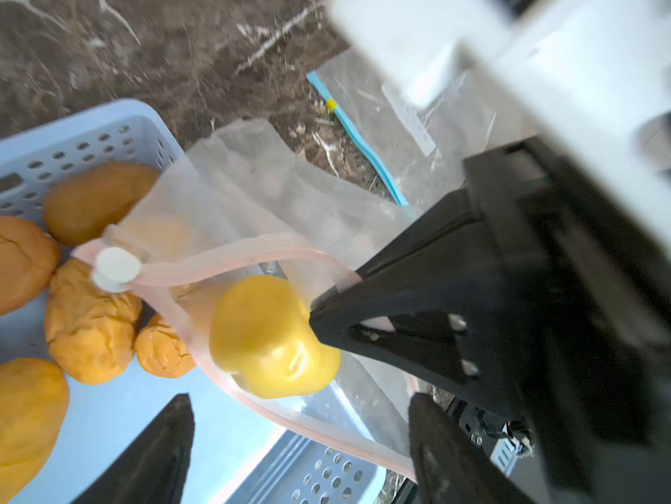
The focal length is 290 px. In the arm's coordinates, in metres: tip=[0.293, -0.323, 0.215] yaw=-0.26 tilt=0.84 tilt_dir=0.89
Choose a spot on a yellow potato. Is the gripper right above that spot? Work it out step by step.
Yellow potato: at (271, 341)
Going straight down, the gripper lands at: (255, 383)
Offset right in the picture ≈ 0.004 m
Offset up in the picture ≈ 0.019 m
Picture right, in the arm's axes = (cos(yaw), sin(yaw)) = (cos(-0.26), sin(-0.26)) = (0.966, -0.257)
Picture up, in the arm's axes = (-sin(yaw), cos(yaw)) = (0.257, 0.966)
Move = offset right · picture right + offset up · picture up = 0.004 · (0.966, -0.257) + 0.019 · (0.257, 0.966) = (0.009, 0.017) m
Goal = tip + move = (0.293, -0.323) + (0.009, 0.017) = (0.302, -0.306) m
Length of the move = √(0.009² + 0.017²) = 0.019 m
Lined up (within 0.02 m)? 0.019 < 0.02, so yes
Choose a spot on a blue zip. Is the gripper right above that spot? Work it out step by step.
Blue zip: at (360, 132)
Going straight down, the gripper lands at: (255, 383)
Offset right in the picture ≈ 0.179 m
Offset up in the picture ≈ 0.276 m
Picture right, in the arm's axes = (cos(yaw), sin(yaw)) = (cos(-0.26), sin(-0.26)) = (0.966, -0.257)
Picture up, in the arm's axes = (-sin(yaw), cos(yaw)) = (0.257, 0.966)
Move = offset right · picture right + offset up · picture up = 0.179 · (0.966, -0.257) + 0.276 · (0.257, 0.966) = (0.244, 0.221) m
Goal = tip + move = (0.293, -0.323) + (0.244, 0.221) = (0.537, -0.102) m
Length of the move = √(0.244² + 0.221²) = 0.329 m
Lined up (within 0.02 m)? 0.329 ≥ 0.02, so no
